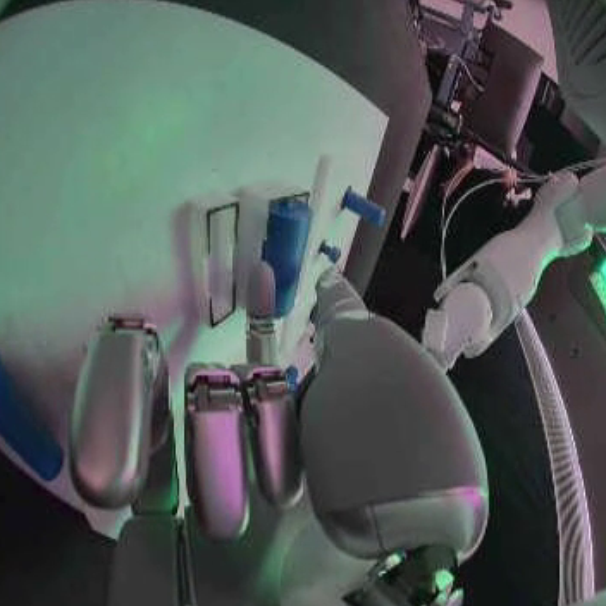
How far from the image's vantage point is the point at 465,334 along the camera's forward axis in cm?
27.9

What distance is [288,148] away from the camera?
13.5 centimetres

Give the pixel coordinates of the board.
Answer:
(86,150)

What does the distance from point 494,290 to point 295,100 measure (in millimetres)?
337

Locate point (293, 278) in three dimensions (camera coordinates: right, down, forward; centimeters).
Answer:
(-0.6, -1.2, 13.9)

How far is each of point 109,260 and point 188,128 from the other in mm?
51

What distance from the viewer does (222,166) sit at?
0.101m

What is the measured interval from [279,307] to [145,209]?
0.300ft

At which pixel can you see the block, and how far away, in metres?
[286, 248], 0.126 metres

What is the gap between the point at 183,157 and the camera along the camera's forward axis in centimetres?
8.2

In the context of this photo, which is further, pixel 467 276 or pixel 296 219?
pixel 467 276

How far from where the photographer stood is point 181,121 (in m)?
0.075

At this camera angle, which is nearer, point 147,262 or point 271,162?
point 147,262

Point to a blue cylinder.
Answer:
[12,410]

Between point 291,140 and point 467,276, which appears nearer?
point 291,140

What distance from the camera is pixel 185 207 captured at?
3.64 inches

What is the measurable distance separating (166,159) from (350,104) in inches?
6.41

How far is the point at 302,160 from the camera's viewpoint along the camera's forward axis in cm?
15.2

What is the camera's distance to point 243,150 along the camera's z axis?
0.353 feet

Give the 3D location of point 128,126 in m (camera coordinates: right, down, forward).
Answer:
(-0.059, -0.050, 0.058)
